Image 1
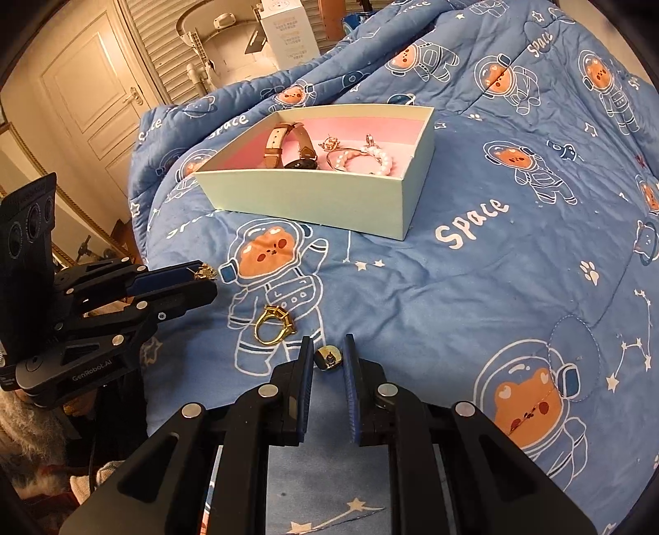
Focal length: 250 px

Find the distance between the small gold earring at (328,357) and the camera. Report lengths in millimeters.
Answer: Approximately 123 mm.
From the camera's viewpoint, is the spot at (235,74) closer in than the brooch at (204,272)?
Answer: no
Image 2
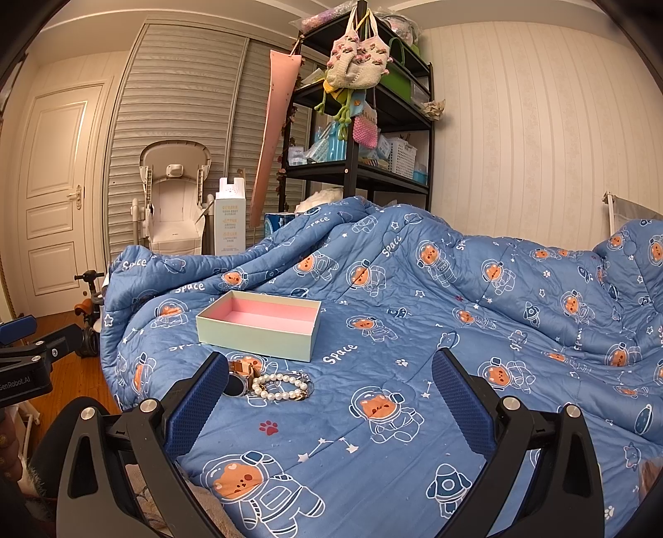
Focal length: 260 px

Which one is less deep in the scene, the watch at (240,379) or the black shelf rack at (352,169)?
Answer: Should be the watch.
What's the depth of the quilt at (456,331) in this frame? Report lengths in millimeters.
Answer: Around 466 mm.
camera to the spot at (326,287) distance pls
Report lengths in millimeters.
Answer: 662 mm or so.
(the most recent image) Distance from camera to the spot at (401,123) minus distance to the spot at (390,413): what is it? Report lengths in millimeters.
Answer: By about 1119 mm.
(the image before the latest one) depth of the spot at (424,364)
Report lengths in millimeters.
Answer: Its depth is about 115 mm.
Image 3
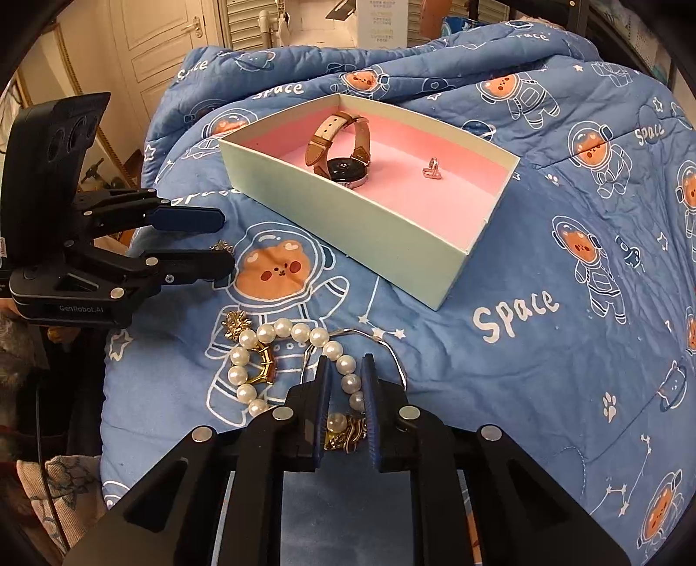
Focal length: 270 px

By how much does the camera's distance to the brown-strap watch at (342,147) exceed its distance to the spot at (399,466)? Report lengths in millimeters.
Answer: 180 mm.
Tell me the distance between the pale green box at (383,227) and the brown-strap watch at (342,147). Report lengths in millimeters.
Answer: About 168 mm apart.
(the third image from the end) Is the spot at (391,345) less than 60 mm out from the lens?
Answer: no
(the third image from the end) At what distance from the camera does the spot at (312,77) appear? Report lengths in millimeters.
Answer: It's about 321 mm away.
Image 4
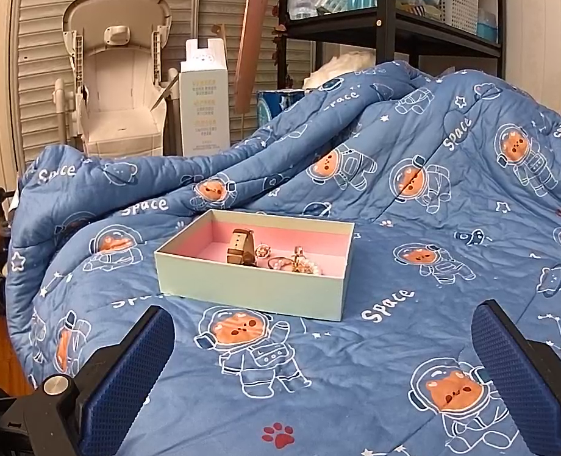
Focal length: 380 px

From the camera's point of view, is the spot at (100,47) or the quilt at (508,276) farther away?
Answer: I'd go with the spot at (100,47).
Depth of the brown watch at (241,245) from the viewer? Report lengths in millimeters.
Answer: It's roughly 406 mm from the lens.
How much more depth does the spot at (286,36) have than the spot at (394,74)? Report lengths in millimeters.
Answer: Close to 408 mm.
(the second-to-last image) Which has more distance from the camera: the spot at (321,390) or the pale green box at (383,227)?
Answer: It's the pale green box at (383,227).
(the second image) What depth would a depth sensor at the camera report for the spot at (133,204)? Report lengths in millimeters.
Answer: Close to 1091 mm.
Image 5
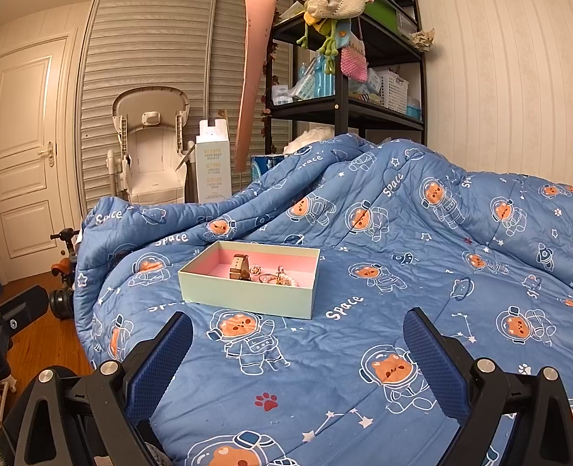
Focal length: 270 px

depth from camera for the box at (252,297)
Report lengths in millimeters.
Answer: Looks like 352 mm.
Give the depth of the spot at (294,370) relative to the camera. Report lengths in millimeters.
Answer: I'd say 254 mm.
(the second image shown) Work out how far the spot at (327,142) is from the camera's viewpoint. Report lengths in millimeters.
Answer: Roughly 1125 mm.
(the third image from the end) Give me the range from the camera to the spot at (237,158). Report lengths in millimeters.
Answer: 168 mm from the camera.
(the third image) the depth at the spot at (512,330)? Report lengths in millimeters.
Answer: I'd estimate 137 mm.
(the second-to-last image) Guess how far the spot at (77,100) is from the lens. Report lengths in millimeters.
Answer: Roughly 1264 mm.
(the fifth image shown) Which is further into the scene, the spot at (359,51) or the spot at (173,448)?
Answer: The spot at (359,51) is the farther one.
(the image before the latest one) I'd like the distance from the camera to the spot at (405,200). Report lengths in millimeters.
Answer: 583 mm or so.
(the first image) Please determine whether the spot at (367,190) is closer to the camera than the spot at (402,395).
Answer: no
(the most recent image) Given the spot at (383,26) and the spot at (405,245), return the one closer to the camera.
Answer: The spot at (405,245) is the nearer one.
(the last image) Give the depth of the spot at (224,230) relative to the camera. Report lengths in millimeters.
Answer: 607 mm.
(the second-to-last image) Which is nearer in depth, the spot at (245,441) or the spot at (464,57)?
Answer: Closer: the spot at (245,441)
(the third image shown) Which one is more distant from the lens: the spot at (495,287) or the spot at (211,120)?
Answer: The spot at (211,120).
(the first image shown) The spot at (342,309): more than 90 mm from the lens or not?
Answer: yes
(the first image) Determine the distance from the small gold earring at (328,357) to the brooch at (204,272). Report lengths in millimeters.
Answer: I'd say 103 mm.
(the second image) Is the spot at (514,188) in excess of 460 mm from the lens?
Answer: yes
